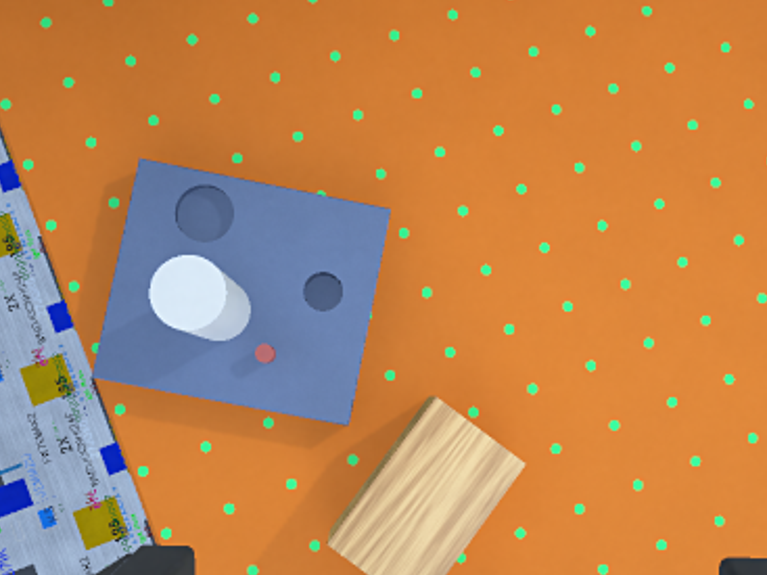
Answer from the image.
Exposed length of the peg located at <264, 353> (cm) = 0.9
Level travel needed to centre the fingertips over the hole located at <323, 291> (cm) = 7.8
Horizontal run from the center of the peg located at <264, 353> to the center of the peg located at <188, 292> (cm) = 2.6
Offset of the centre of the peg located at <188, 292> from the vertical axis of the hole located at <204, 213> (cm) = 3.9
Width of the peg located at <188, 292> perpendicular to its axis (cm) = 2.4
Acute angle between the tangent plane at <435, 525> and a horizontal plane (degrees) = 0
